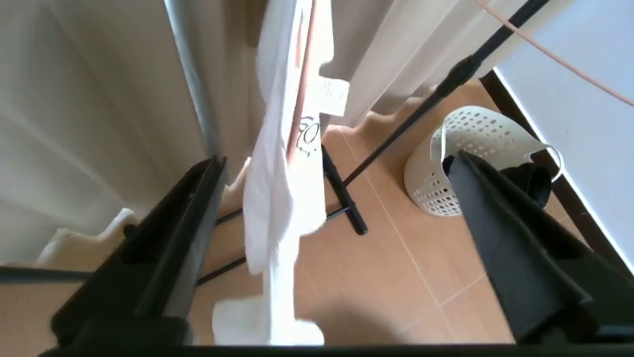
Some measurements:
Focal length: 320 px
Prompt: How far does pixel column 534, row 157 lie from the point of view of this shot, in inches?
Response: approximately 47.8in

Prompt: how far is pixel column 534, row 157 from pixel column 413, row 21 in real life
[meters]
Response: approximately 0.788m

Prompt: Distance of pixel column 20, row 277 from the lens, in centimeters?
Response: approximately 42.0cm

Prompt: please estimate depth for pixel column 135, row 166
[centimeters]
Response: approximately 84.0cm

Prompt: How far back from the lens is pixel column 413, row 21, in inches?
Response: approximately 31.6in

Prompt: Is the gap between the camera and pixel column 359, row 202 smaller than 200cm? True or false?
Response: true

